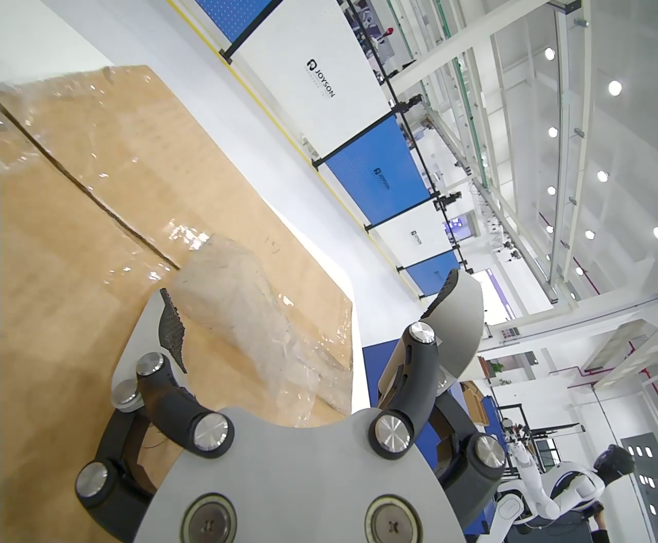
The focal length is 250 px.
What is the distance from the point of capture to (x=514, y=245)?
619.2cm

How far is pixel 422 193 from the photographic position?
3.352 meters

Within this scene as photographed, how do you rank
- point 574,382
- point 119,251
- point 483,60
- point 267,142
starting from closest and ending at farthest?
point 119,251
point 267,142
point 483,60
point 574,382

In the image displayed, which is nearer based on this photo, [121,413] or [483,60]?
[121,413]

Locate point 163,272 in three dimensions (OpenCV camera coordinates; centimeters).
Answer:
(-8.4, 0.1, 14.6)

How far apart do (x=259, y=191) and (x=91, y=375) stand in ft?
6.138

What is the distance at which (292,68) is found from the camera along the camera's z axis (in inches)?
91.73

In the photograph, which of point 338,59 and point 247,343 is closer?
point 247,343

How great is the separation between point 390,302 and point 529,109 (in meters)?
5.428

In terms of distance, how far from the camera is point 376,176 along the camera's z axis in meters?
3.209

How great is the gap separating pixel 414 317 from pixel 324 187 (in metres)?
2.765

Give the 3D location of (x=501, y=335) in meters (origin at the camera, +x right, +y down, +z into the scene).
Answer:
(4.529, 1.542, 5.703)

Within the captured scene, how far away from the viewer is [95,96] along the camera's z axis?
148mm

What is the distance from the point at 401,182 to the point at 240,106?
2.121 metres

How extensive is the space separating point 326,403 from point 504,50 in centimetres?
673.5

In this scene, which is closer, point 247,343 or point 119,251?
point 119,251

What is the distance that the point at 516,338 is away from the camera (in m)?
5.493

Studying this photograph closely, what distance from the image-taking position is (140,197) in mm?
151

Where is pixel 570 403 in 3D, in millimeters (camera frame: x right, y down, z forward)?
(6349, 3209, 5520)

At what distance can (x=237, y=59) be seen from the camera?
224.8cm

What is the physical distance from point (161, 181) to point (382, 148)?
325.7 centimetres

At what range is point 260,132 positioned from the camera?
223.3 centimetres

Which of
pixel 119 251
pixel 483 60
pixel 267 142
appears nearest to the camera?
pixel 119 251
